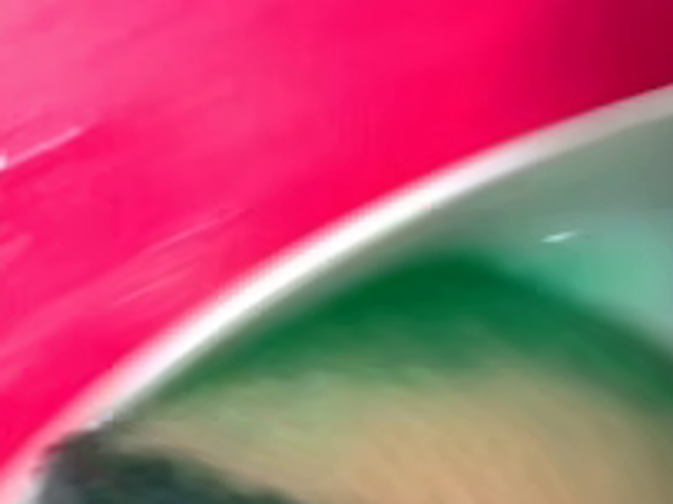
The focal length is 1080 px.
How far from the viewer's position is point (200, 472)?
3.17 inches

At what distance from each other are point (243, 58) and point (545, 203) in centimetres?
2.6

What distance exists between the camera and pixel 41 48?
0.086 metres

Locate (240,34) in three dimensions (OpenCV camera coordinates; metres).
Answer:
(-0.007, -0.016, 0.086)

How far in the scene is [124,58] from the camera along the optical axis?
86 millimetres

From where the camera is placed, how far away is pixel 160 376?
0.090 m

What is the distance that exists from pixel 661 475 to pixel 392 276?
0.026m

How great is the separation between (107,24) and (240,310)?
2.5 cm

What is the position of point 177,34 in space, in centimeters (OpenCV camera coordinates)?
(-1.2, -1.7, 8.6)

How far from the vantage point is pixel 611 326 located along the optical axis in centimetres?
8.5

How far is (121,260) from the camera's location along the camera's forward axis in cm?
9.0

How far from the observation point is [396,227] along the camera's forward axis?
8.7 cm

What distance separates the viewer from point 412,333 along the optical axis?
0.273ft

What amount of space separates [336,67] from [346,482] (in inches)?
1.26

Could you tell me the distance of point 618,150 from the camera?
3.36 inches

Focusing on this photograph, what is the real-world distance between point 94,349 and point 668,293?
4.8cm

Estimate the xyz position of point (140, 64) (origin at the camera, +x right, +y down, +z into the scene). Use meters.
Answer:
(-0.015, -0.014, 0.086)

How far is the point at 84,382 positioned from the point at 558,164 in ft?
0.144
